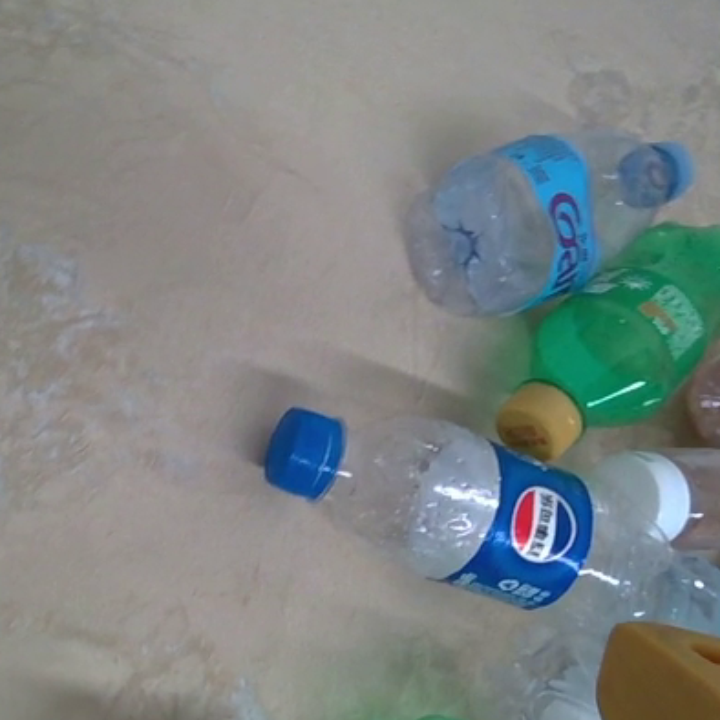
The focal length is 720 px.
If the arm was aimed at the blue-cap bottle at pixel (466, 516) but stopped at the green bottle at pixel (622, 340), on which side of its target did it miss, right or left? Return JSON.
Answer: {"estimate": "right"}
If the green bottle at pixel (622, 340) were stacked directly on top of the blue-cap bottle at pixel (466, 516), which way would the green bottle at pixel (622, 340) have to shift sideways in the image: left or right? Return JSON.
Answer: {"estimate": "left"}
Scanning the photo from top to bottom, do you reach the blue-cap bottle at pixel (466, 516) after the green bottle at pixel (622, 340)? Return JSON.
Answer: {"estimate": "yes"}
